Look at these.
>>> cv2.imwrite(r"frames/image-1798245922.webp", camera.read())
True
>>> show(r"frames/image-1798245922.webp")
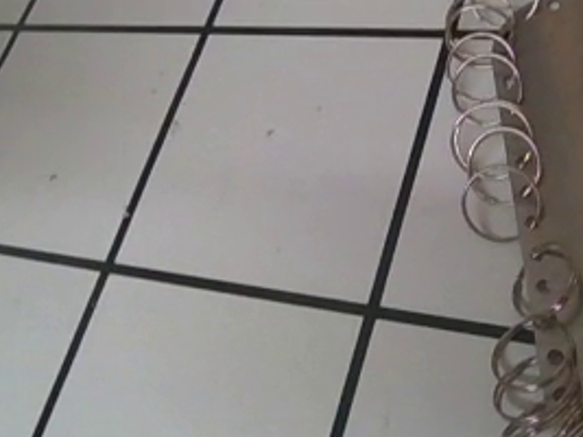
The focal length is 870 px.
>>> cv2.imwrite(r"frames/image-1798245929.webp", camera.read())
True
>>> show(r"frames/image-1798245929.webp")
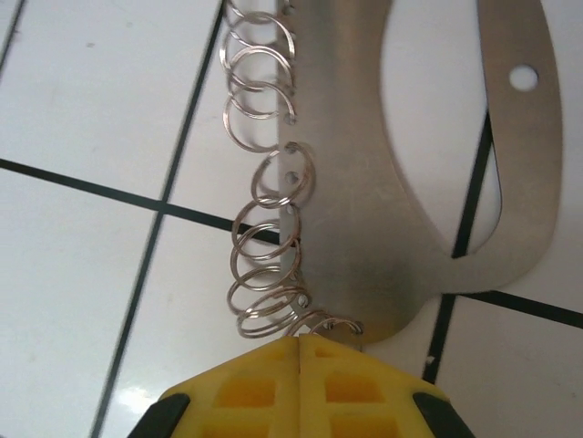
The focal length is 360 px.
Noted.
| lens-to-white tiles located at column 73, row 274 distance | 13.5 centimetres |
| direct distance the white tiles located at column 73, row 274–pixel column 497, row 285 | 14.5 centimetres |
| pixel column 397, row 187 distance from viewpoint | 11.1 centimetres |
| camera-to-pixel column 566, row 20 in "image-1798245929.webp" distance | 10.6 centimetres |
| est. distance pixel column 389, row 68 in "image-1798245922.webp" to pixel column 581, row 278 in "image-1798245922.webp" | 10.1 centimetres |
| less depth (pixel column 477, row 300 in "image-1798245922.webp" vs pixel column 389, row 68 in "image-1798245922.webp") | Pixel column 477, row 300 in "image-1798245922.webp" |
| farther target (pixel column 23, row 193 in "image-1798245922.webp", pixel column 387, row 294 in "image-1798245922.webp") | Pixel column 23, row 193 in "image-1798245922.webp" |
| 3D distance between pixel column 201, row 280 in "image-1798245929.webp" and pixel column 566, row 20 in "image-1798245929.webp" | 13.9 centimetres |
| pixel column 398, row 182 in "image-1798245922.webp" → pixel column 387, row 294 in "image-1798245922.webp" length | 3.7 centimetres |
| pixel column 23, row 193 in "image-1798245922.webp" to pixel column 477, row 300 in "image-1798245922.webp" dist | 18.3 centimetres |
